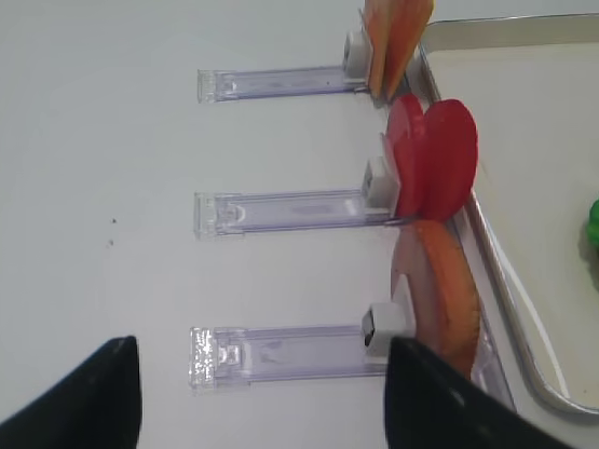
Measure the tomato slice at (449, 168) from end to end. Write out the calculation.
Real span ~ 7.7 cm
Edge pixels: (447, 219), (453, 99)
Span in pixels = sqrt((453 - 447)**2 + (219 - 99)**2) = 120 px
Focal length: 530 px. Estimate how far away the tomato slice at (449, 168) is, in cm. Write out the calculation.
Distance = focal length * real span / span in pixels = 530 * 7.7 / 120 = 34.0 cm
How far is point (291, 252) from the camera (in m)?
0.378
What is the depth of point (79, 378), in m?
0.095
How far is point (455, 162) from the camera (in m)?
0.326
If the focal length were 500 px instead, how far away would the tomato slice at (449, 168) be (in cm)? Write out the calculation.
Distance = focal length * real span / span in pixels = 500 * 7.7 / 120 = 32.1 cm
